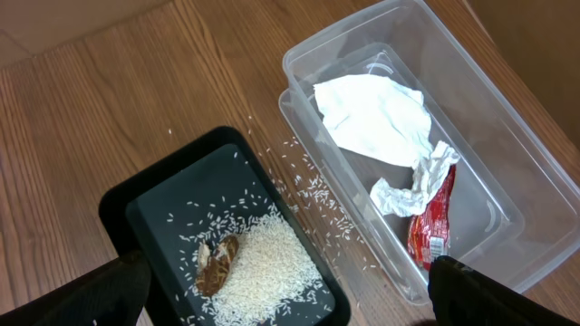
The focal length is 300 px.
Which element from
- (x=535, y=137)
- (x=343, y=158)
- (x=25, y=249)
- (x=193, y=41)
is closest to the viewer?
(x=343, y=158)

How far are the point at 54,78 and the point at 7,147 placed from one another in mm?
111

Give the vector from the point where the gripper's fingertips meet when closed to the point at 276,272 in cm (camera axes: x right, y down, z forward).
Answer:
(-1.7, 9.7, 26.2)

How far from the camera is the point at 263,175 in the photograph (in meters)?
0.380

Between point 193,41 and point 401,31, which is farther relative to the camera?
point 193,41

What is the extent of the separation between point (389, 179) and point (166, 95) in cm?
33.0

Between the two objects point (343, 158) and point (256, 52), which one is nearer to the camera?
point (343, 158)

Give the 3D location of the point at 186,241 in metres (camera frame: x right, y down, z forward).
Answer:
(-0.130, 0.096, 0.364)

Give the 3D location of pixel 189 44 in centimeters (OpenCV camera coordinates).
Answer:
(-15.1, -17.8, 43.7)

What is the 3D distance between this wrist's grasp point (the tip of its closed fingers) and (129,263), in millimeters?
47

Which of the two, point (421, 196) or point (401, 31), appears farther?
point (401, 31)

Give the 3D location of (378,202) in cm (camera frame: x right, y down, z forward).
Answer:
(10.3, 4.5, 34.9)

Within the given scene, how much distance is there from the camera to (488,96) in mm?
341

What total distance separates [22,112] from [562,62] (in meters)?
0.738

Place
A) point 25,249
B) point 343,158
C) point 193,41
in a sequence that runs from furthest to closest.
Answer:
point 193,41 → point 25,249 → point 343,158

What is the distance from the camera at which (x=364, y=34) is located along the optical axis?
37.1 centimetres

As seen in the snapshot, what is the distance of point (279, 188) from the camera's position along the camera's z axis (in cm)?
38.7

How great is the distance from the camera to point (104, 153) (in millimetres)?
392

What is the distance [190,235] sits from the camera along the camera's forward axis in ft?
1.199

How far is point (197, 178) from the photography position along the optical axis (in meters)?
0.384

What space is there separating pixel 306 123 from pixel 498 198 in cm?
27.6

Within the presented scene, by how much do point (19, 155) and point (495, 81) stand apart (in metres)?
0.683

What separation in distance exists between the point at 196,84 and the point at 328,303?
34.2 cm

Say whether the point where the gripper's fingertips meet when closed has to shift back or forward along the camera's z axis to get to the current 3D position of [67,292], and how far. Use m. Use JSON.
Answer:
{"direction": "back", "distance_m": 0.031}

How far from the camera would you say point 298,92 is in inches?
12.42

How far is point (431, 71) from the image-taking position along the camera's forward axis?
0.394 m

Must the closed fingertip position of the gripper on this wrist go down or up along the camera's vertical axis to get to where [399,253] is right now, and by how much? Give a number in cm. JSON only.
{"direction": "down", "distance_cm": 5.2}
